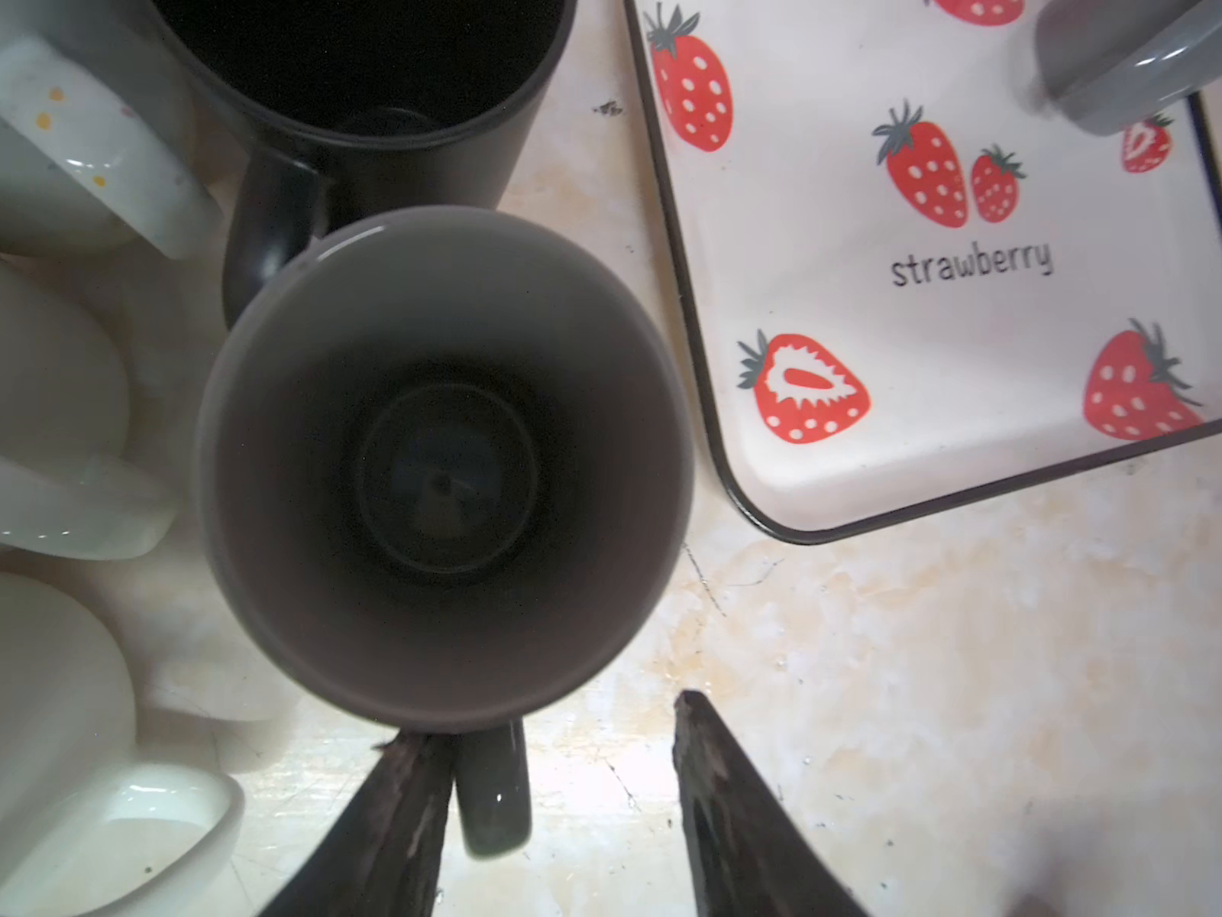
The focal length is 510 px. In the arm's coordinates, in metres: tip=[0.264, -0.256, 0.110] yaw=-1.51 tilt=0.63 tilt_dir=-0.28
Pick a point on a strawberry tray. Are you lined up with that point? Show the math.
Strawberry tray: pixel (964, 284)
Spot straight below the gripper: (488, 619)
Gap right in the image ≈ 0.236 m
Gap up in the image ≈ 0.141 m
Image right, in the arm's axes = (cos(yaw), sin(yaw)) = (cos(-1.51), sin(-1.51)) = (0.061, -0.998)
Image up, in the arm's axes = (-sin(yaw), cos(yaw)) = (0.998, 0.061)
Move = gap right * image right + gap up * image up = 0.236 * (0.061, -0.998) + 0.141 * (0.998, 0.061) = (0.155, -0.227) m
Target = tip + move = (0.264, -0.256) + (0.155, -0.227) = (0.419, -0.483) m
Distance to move = sqrt(0.155^2 + (-0.227)^2) = 0.275 m
Lined up (within 0.02 m)? 0.275 >= 0.02, so no
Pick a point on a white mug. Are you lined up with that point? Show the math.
White mug: pixel (11, 112)
Spot straight below the gripper: (488, 619)
Gap right in the image ≈ -0.104 m
Gap up in the image ≈ 0.108 m
Image right, in the arm's axes = (cos(yaw), sin(yaw)) = (cos(-1.51), sin(-1.51)) = (0.061, -0.998)
Image up, in the arm's axes = (-sin(yaw), cos(yaw)) = (0.998, 0.061)
Move = gap right * image right + gap up * image up = -0.104 * (0.061, -0.998) + 0.108 * (0.998, 0.061) = (0.101, 0.110) m
Target = tip + move = (0.264, -0.256) + (0.101, 0.110) = (0.365, -0.146) m
Distance to move = sqrt(0.101^2 + 0.110^2) = 0.149 m
Lined up (within 0.02 m)? 0.149 >= 0.02, so no
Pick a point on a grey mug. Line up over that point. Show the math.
Grey mug: pixel (1126, 55)
Spot straight below the gripper: (488, 619)
Gap right in the image ≈ 0.307 m
Gap up in the image ≈ 0.245 m
Image right, in the arm's axes = (cos(yaw), sin(yaw)) = (cos(-1.51), sin(-1.51)) = (0.061, -0.998)
Image up, in the arm's axes = (-sin(yaw), cos(yaw)) = (0.998, 0.061)
Move = gap right * image right + gap up * image up = 0.307 * (0.061, -0.998) + 0.245 * (0.998, 0.061) = (0.263, -0.291) m
Target = tip + move = (0.264, -0.256) + (0.263, -0.291) = (0.527, -0.547) m
Distance to move = sqrt(0.263^2 + (-0.291)^2) = 0.392 m
Lined up before the move (within 0.02 m)? 0.392 >= 0.02, so no
